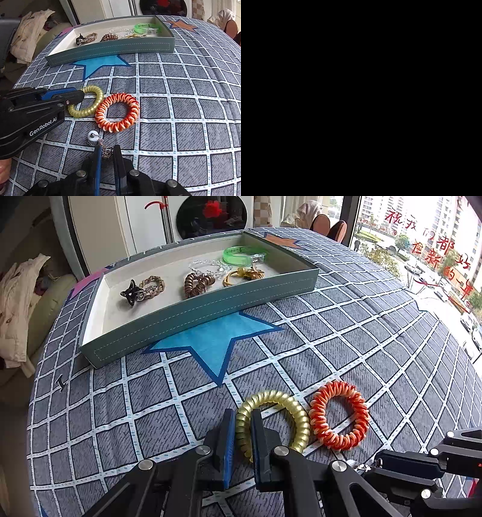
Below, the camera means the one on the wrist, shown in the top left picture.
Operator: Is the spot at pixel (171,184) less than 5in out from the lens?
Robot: yes
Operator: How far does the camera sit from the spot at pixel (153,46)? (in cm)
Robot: approx. 22.5cm
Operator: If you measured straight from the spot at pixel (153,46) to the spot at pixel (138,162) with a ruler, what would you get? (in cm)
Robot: approx. 20.6cm
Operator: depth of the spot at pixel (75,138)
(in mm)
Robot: approx. 141mm
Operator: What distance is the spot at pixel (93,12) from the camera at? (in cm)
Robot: approx. 92.4cm
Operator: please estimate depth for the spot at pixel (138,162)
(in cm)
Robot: approx. 11.3cm
